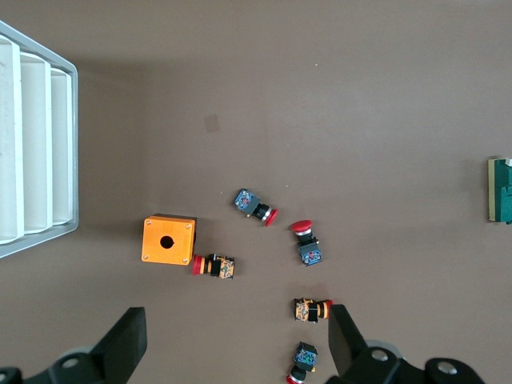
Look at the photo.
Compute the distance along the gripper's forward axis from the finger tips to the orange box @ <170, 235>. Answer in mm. 343 mm
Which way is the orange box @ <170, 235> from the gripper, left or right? Left
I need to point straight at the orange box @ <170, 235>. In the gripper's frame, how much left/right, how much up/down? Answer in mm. 136 mm to the left, then 34 mm down
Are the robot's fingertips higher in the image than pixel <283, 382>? Yes
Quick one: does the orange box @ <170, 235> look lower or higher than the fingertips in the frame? Higher
